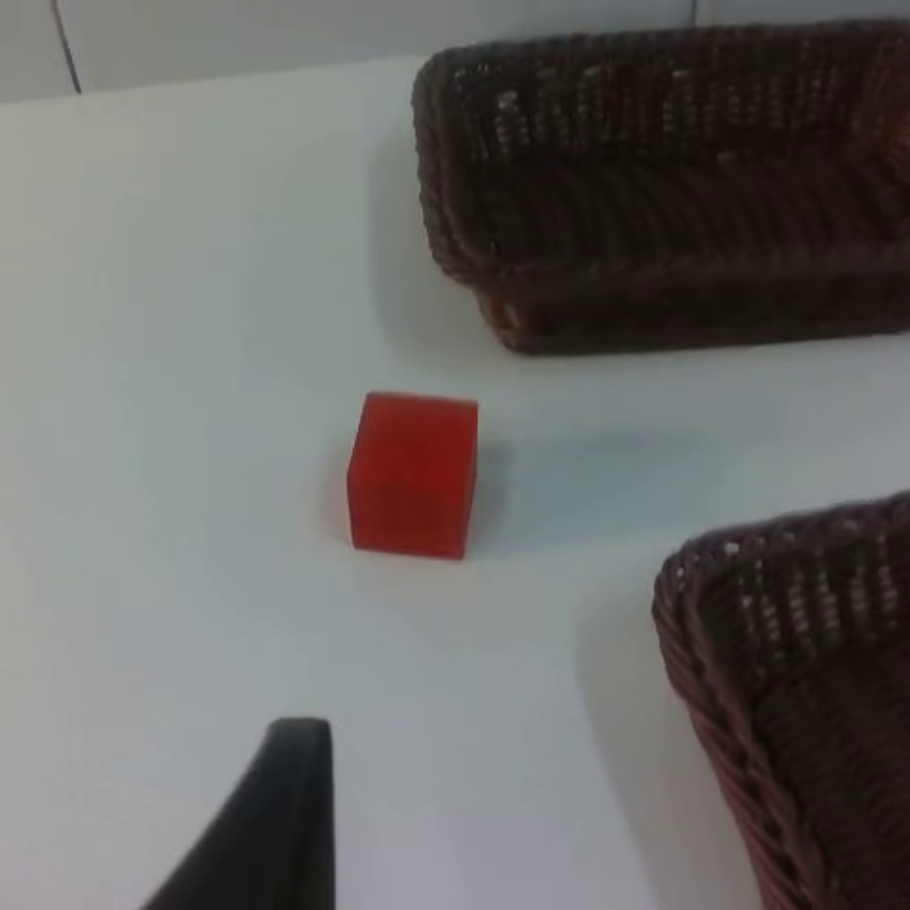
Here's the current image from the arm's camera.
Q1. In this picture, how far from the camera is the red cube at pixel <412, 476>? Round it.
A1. 46 centimeters

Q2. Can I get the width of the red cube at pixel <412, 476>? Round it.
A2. 5 centimeters

